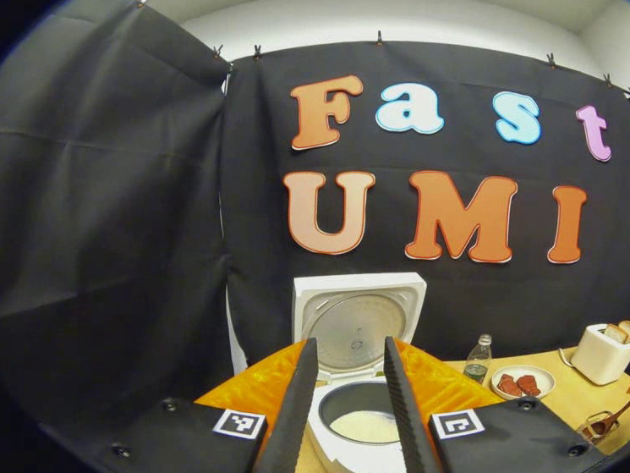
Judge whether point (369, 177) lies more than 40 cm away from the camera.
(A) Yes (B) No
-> A
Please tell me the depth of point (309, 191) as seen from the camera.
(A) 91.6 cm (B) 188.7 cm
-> A
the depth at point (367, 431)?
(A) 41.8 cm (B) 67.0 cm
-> A
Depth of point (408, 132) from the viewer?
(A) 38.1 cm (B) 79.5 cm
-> B
